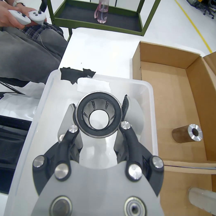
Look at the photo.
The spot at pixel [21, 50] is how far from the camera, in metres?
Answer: 0.337 metres
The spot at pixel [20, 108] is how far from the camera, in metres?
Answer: 0.460 metres
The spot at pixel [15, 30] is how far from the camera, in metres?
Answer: 0.369 metres
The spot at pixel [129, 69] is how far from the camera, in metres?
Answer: 0.331 metres
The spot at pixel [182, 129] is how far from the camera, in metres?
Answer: 0.232 metres
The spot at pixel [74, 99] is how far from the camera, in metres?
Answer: 0.265 metres
